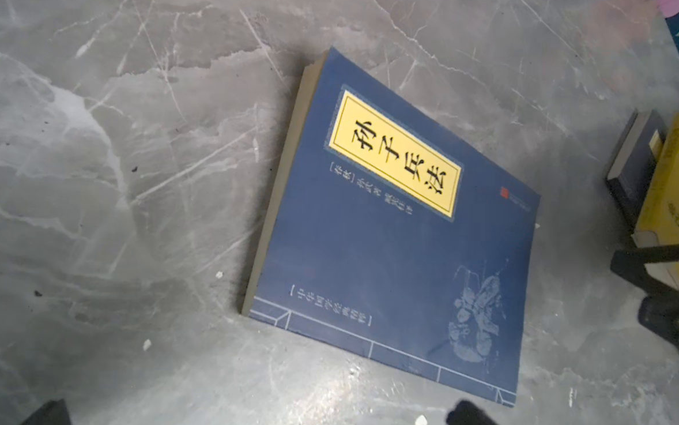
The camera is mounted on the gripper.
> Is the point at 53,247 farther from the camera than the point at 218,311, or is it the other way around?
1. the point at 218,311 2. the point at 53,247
1
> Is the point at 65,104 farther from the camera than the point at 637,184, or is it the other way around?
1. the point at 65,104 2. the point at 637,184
2
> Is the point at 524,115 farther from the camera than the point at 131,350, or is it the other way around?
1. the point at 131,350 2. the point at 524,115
2
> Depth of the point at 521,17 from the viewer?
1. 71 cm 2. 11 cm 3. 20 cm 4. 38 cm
4
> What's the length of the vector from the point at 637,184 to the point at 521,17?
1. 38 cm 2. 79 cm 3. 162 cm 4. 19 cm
4
